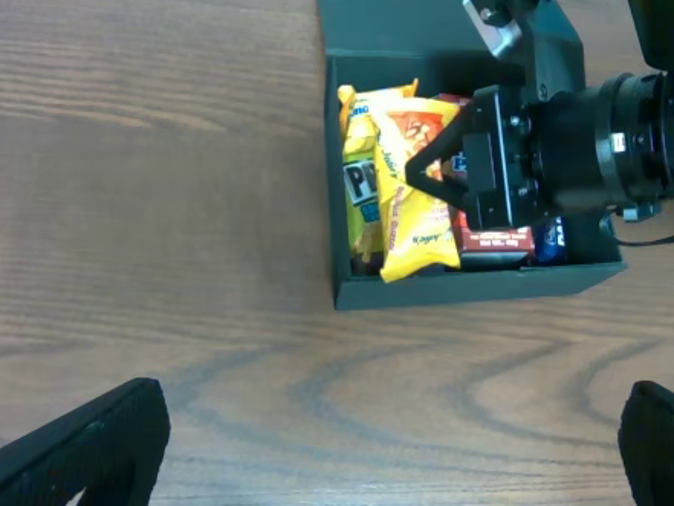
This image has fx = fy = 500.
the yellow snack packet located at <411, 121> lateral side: right
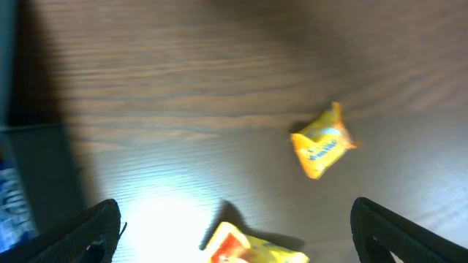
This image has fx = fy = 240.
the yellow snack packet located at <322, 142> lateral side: right
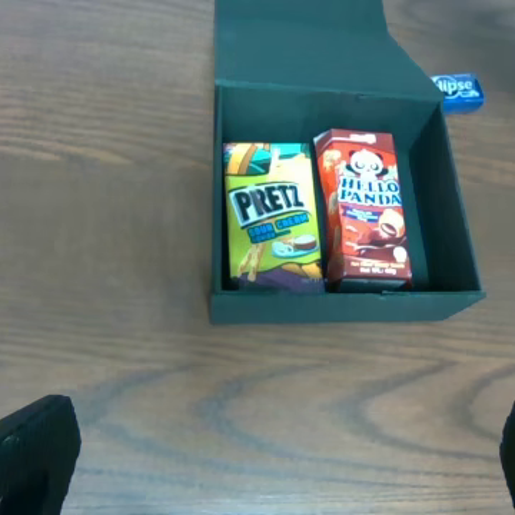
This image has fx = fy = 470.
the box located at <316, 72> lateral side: right
